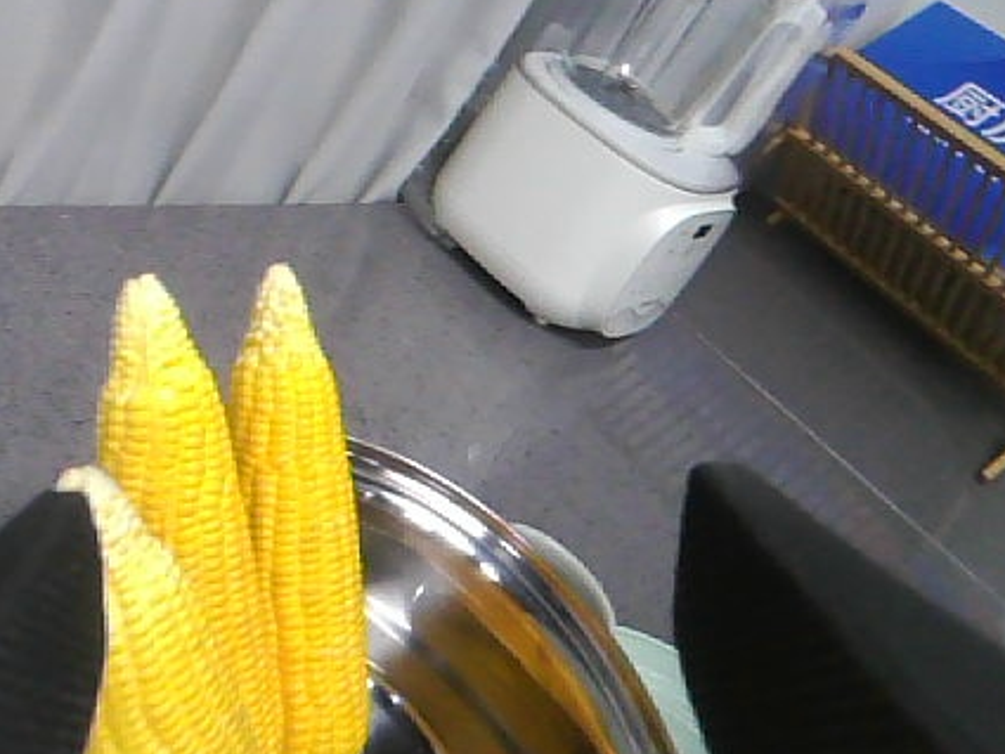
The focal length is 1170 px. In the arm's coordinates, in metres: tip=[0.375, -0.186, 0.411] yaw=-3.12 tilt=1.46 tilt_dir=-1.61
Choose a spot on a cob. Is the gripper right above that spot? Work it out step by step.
Cob: at (282, 410)
Spot straight below the gripper: below the picture
Gap right in the picture: about 0.047 m
Gap up in the picture: about 0.239 m
Picture right, in the arm's axes = (cos(yaw), sin(yaw)) = (cos(-3.12), sin(-3.12)) = (-1.000, -0.022)
Picture up, in the arm's axes = (-sin(yaw), cos(yaw)) = (0.022, -1.000)
Move = gap right * picture right + gap up * picture up = 0.047 * (-1.000, -0.022) + 0.239 * (0.022, -1.000) = (-0.042, -0.240) m
Target = tip + move = (0.375, -0.186) + (-0.042, -0.240) = (0.333, -0.426) m
Length of the move = sqrt((-0.042)^2 + (-0.240)^2) = 0.244 m
Lined up (within 0.02 m)? 0.244 >= 0.02, so no
